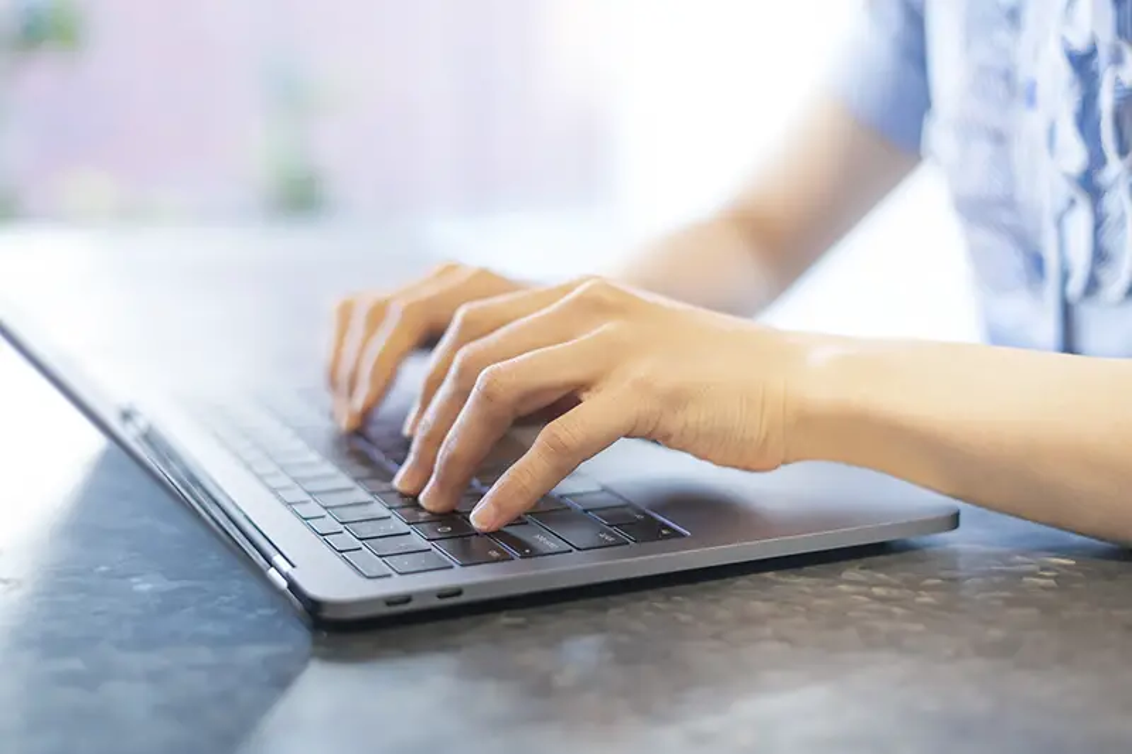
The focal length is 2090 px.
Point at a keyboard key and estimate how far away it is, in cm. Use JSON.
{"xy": [579, 529], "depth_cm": 66.3}
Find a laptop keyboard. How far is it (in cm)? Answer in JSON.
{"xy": [395, 519], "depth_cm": 67.1}
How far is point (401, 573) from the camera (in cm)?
62.0
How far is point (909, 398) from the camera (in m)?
0.709
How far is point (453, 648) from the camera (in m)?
0.595
